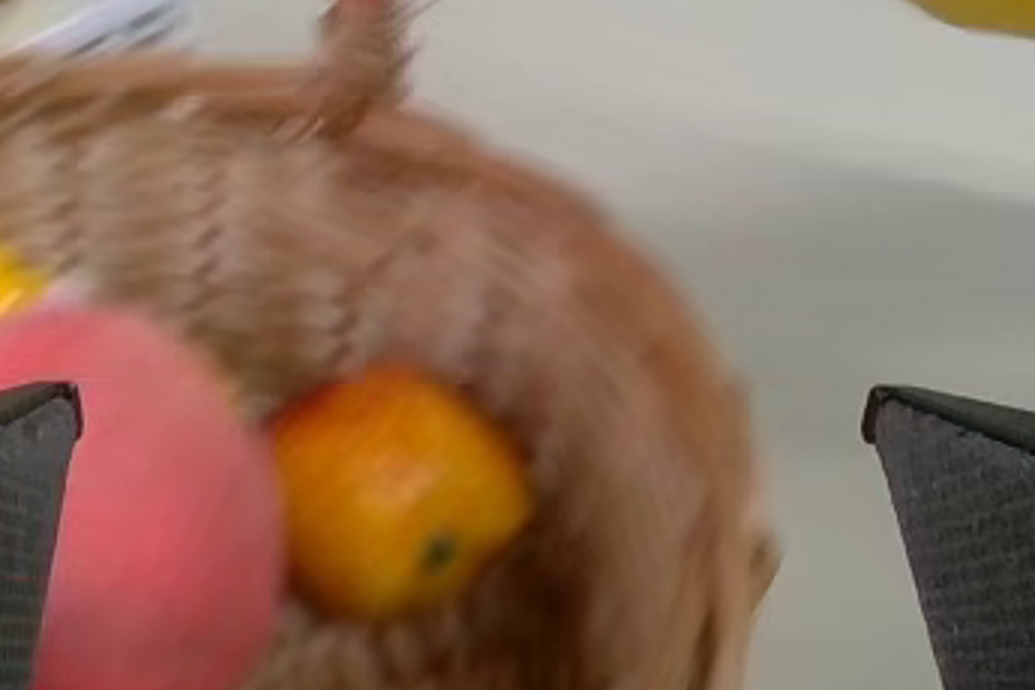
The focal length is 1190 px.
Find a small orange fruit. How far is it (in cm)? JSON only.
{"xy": [397, 490], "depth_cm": 22.4}
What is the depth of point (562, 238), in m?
0.218
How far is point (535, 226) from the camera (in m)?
0.223
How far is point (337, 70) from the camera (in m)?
0.228
